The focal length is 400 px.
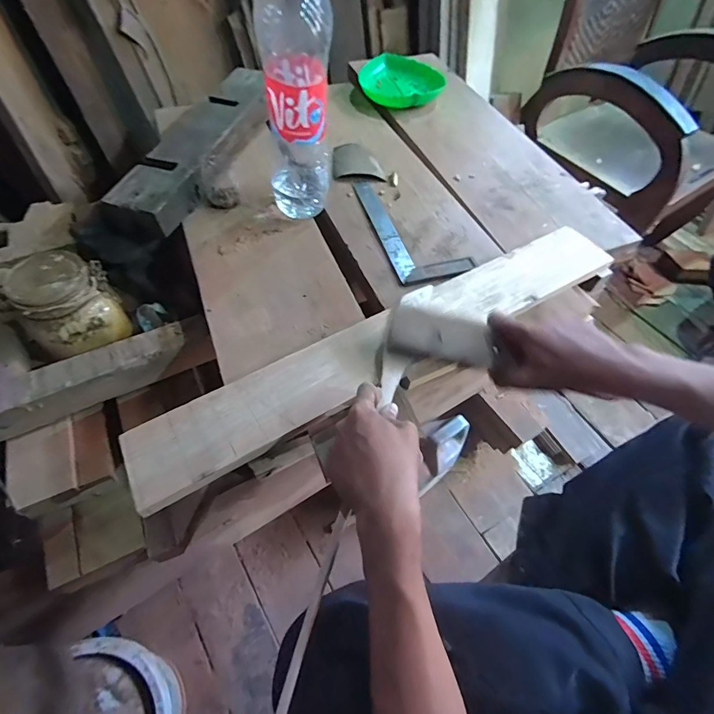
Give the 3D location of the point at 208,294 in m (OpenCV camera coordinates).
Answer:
(-0.193, -0.082, 0.523)

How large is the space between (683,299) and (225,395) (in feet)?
5.39

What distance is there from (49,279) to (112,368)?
5.41 inches

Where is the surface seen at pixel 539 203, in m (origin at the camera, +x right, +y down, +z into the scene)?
(0.303, -0.255, 0.665)

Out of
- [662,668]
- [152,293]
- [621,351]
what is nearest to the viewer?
[621,351]

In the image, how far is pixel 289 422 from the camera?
0.42m

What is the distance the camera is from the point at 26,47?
2.455 ft

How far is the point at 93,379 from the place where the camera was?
0.50 metres

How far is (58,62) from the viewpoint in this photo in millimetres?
754

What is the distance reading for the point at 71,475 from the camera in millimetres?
496

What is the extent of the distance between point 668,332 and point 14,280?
1730 mm

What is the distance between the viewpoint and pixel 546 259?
55.6cm

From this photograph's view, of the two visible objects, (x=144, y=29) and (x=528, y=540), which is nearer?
(x=528, y=540)

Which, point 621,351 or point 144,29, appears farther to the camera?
point 144,29

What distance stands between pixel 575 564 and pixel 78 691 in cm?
78.8

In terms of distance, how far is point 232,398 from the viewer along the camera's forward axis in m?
0.42

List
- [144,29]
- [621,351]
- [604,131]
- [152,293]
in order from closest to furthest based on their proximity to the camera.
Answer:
[621,351] → [152,293] → [144,29] → [604,131]

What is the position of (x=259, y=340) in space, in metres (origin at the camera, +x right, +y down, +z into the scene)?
(-0.119, -0.020, 0.488)

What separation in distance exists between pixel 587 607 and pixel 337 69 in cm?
123.0

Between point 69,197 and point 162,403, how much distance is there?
1.960ft

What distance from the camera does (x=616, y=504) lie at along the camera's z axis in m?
0.46

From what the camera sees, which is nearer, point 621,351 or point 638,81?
point 621,351

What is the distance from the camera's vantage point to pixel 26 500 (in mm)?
477
